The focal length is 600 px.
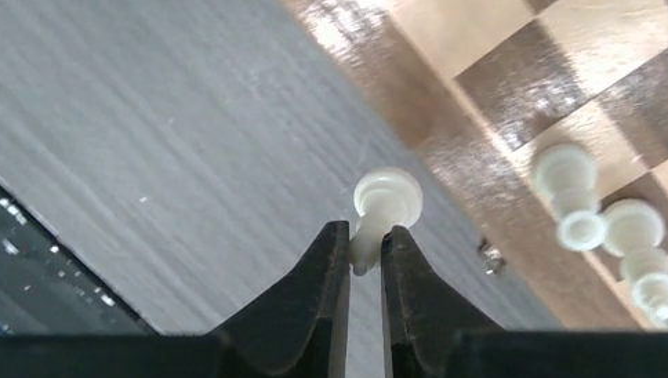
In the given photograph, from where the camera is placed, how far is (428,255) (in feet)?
0.776

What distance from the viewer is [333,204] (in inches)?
9.27

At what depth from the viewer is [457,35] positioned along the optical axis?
17.2 cm

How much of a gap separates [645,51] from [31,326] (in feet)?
0.940

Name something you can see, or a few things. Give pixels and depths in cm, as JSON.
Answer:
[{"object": "board", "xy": [349, 29], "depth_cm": 17.7}, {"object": "cream pawn", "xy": [384, 197], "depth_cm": 16.5}]

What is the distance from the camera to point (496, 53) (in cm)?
17.2

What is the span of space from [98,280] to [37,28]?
11.3 cm

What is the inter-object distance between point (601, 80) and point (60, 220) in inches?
8.73

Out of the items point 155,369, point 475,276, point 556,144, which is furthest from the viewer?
point 475,276

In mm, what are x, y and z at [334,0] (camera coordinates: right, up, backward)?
(0, 56, -174)

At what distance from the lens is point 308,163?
229 mm

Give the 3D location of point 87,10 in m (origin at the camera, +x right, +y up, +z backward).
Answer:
(-0.089, 0.065, -0.219)

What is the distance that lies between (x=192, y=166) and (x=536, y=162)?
0.131 meters

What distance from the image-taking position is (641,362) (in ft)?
0.105

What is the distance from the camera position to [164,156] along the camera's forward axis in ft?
0.788

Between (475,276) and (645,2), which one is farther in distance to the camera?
(475,276)

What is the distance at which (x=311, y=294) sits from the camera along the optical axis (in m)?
0.095

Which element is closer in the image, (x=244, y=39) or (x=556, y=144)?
(x=556, y=144)
